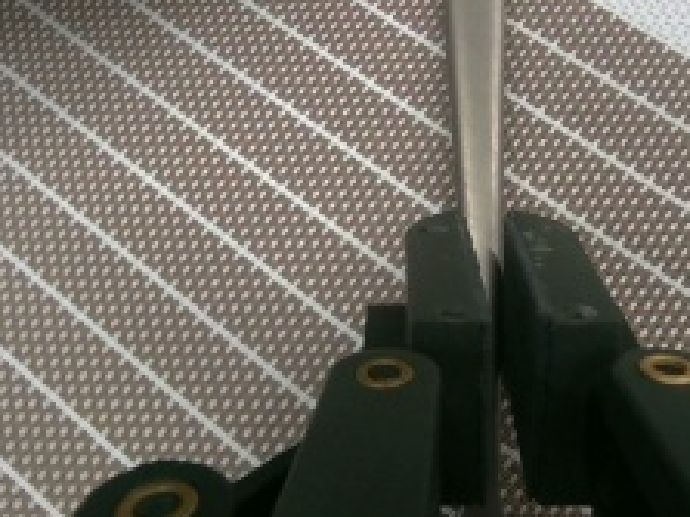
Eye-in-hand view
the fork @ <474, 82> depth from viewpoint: 113 millimetres
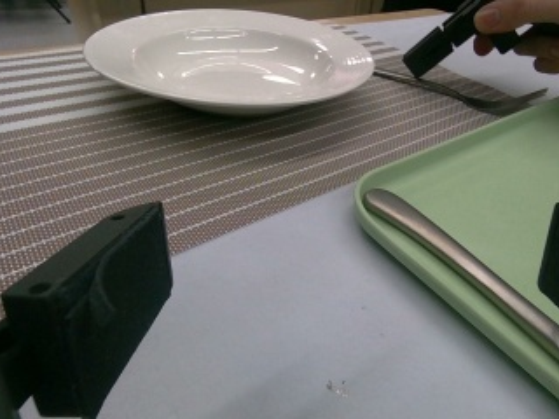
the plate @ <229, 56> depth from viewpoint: 347 millimetres
